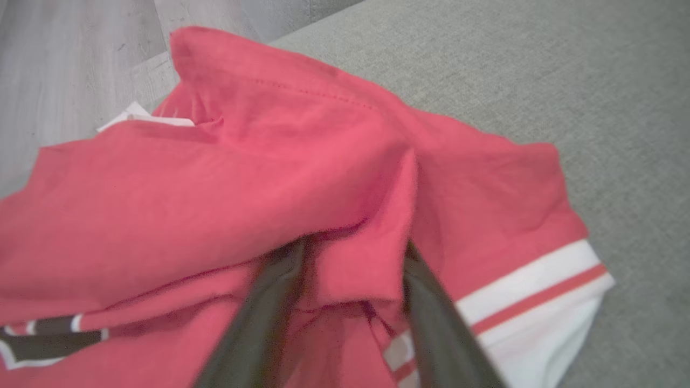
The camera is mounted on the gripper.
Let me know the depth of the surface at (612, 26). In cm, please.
Estimated at 14.8 cm.
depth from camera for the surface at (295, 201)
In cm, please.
8.1 cm, roughly.
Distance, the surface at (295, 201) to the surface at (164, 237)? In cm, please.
Estimated: 4.3 cm.
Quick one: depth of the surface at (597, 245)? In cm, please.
It's about 10.3 cm away.
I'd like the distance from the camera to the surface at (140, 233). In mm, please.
I'd say 83 mm.
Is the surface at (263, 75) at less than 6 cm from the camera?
No
